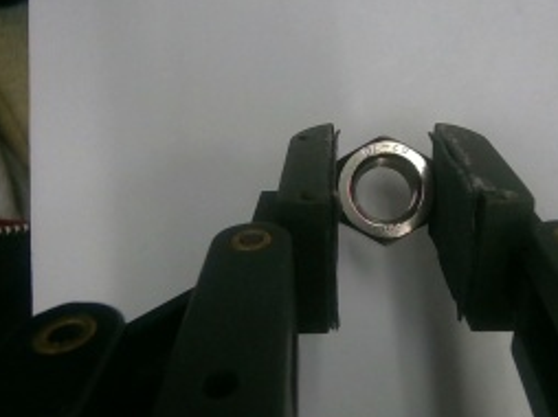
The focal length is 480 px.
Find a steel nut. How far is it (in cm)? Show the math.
Position in the image: (381, 152)
Opposite edges: (385, 137), (385, 242)
Span in pixels = 242 - 137 = 105 px
True span ~ 2.1 cm
Depth = focal length * true span / span in pixels = 480 * 2.1 / 105 = 9.6 cm
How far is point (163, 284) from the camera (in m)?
0.117
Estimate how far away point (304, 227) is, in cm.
7.6
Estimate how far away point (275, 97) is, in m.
0.125
